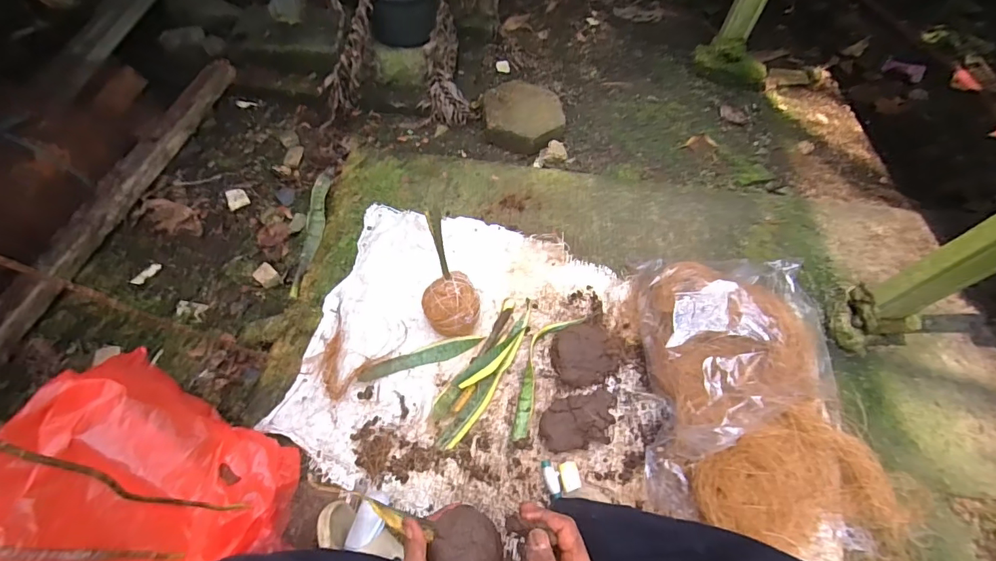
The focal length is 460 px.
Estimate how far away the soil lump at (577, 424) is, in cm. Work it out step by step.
Endpoints: (539, 420), (615, 420)
Physical size ≈ 11.8 cm
Size in the image = 615 - 539 = 76 px
Distance = focal length · physical size / size in the image = 460 · 11.8 / 76 = 71.4 cm
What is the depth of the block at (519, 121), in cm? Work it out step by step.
Endpoints: (483, 117), (565, 117)
Physical size ≈ 20.2 cm
Size in the image = 565 - 483 = 82 px
Distance = focal length · physical size / size in the image = 460 · 20.2 / 82 = 113.3 cm
